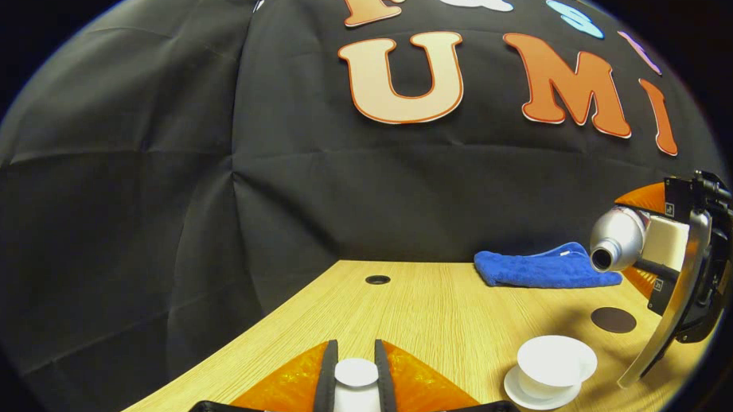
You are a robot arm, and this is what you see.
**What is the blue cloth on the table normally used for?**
Wiping or drying things

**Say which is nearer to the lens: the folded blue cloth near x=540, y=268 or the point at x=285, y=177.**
The folded blue cloth near x=540, y=268.

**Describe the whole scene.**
A light wooden table stands in front of a black cloth backdrop decorated with large cut-out letters. On the table are a white cup on a saucer, a blue cloth and a dark round disc. One gripper with orange fingers is at the bottom of the view holding a white object, and another on the right holds a silver object.

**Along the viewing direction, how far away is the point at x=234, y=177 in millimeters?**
608 millimeters.

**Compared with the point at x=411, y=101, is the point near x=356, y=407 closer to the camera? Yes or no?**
Yes.

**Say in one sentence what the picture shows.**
A gripper with orange fingers holds a white object over a wooden table, while a second gripper on the right holds a silver object near a white cup and saucer.

